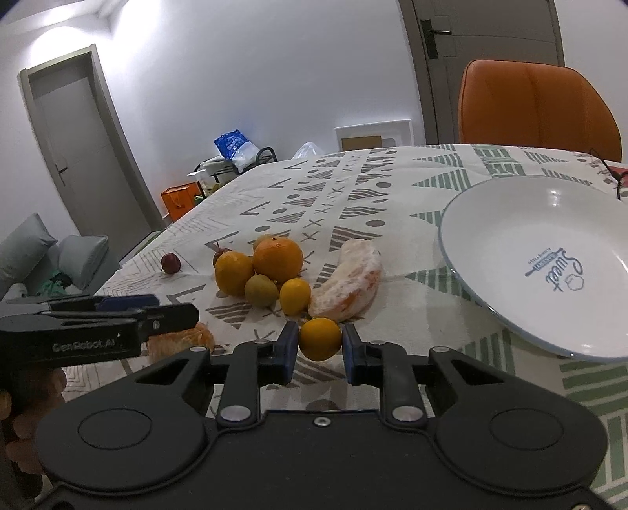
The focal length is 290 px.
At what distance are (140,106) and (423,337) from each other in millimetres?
2866

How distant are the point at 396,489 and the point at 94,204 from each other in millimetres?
2823

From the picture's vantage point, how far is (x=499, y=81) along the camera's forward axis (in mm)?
512

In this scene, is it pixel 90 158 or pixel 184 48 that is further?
pixel 90 158

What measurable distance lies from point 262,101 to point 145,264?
67.03 inches

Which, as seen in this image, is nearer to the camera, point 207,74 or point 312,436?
point 312,436

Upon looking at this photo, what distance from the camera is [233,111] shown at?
5.919ft

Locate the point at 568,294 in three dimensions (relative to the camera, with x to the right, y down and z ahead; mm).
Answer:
(173, 25, 151)

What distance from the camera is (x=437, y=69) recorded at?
123.2 centimetres

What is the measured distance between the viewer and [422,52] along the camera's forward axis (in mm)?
1200

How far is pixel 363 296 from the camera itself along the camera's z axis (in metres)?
0.198

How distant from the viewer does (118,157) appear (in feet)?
6.912

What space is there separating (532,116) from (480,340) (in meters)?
0.695

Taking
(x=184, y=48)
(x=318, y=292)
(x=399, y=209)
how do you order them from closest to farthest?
(x=318, y=292) → (x=399, y=209) → (x=184, y=48)

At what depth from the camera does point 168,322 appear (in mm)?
160

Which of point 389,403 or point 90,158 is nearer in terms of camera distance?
point 389,403

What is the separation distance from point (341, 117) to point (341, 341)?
172.3 cm

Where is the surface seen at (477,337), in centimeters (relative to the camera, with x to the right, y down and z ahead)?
(9.4, 4.8, 15.7)

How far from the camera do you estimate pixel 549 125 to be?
0.514 m

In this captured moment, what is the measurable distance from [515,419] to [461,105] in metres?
0.671

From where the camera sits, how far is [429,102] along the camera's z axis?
4.487 ft

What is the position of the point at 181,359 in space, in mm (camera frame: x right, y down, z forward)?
(-44, 31, 79)

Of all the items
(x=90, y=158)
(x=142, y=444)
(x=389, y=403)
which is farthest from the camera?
(x=90, y=158)
